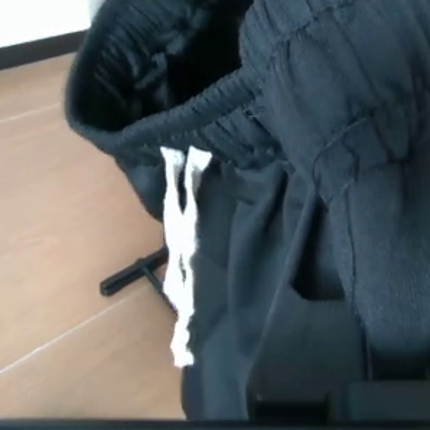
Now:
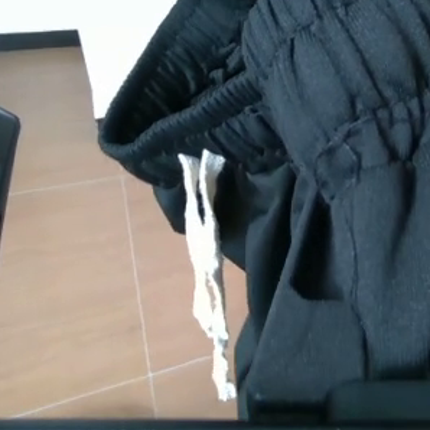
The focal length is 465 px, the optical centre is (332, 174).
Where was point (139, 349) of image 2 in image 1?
out of view
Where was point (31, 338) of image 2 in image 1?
out of view
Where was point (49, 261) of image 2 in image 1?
out of view
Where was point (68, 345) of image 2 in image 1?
out of view
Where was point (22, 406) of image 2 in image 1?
out of view
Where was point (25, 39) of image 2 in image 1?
out of view
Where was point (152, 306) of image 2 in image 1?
out of view
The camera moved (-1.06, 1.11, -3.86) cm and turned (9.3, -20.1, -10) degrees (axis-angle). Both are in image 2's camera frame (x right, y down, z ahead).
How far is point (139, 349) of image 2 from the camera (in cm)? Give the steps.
In image 1: out of view, so can't triangulate
Depth ≈ 128.8 cm
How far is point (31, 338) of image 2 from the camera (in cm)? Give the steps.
In image 1: out of view, so can't triangulate
Depth ≈ 125.4 cm
